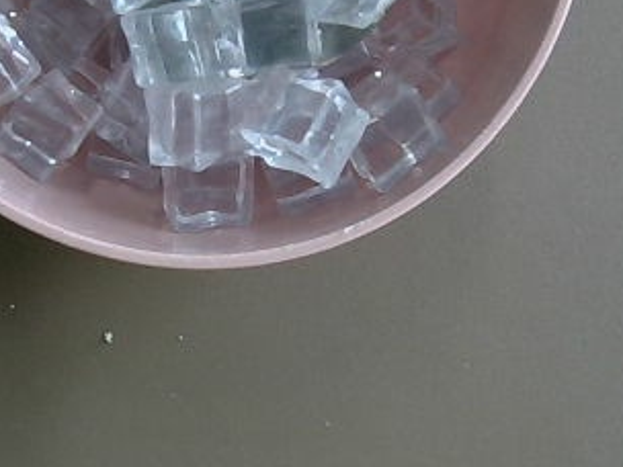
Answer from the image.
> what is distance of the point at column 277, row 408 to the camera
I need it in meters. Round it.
0.34
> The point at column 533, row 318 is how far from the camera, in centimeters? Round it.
35
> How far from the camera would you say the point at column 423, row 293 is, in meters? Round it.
0.34
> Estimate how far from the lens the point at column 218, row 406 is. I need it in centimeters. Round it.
33
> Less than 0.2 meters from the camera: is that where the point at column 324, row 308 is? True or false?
False
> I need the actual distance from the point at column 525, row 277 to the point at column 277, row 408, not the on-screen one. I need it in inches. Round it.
4
